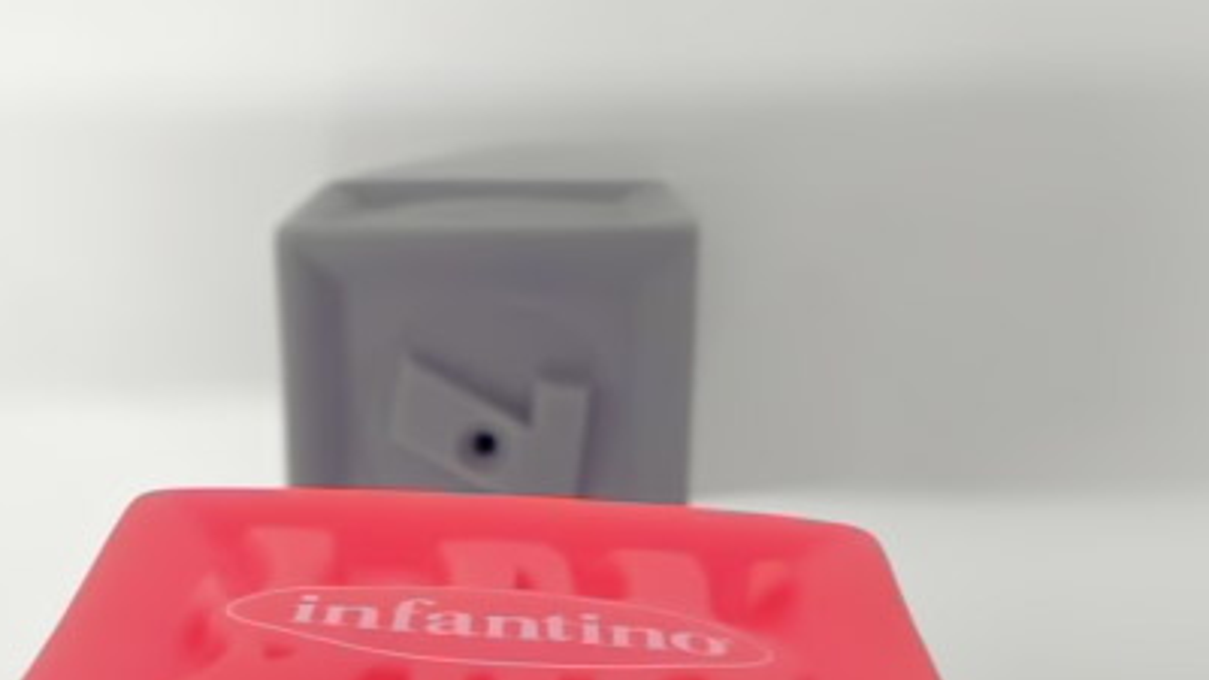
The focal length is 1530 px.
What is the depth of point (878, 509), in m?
0.26
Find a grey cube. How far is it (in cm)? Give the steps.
Pixel: (488, 330)
Edges: (281, 323), (689, 341)
Apparent size = sqrt((689 - 281)**2 + (341 - 323)**2) = 408 px
Physical size ~ 5.3 cm
Depth = focal length * physical size / apparent size = 1530 * 5.3 / 408 = 19.9 cm
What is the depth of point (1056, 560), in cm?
25.9
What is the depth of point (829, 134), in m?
0.24
